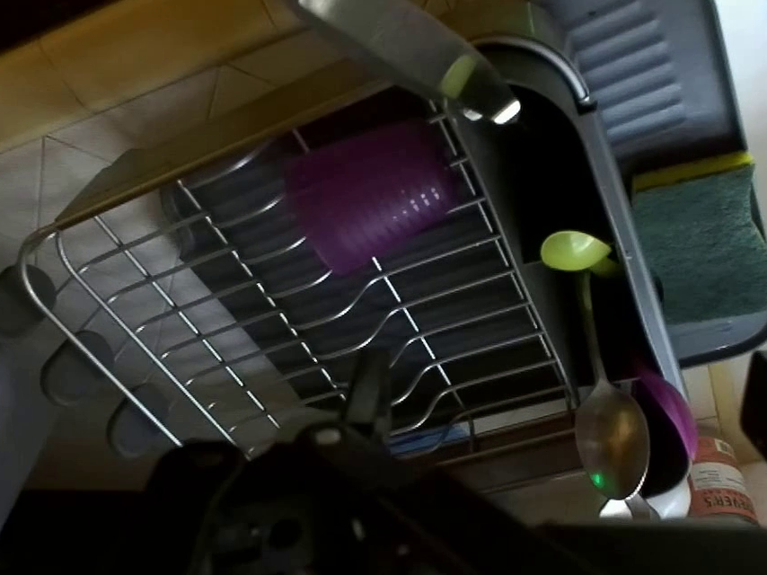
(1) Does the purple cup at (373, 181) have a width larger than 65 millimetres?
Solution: Yes
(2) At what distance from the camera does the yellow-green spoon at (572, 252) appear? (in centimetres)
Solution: From the viewpoint of this photo, the yellow-green spoon at (572, 252) is 32.5 centimetres away.
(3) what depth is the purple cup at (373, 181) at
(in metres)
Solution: Looking through the camera, the purple cup at (373, 181) is about 0.363 metres away.
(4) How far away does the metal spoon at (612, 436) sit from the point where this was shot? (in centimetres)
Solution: The distance between the lens and the metal spoon at (612, 436) is 37.3 centimetres.
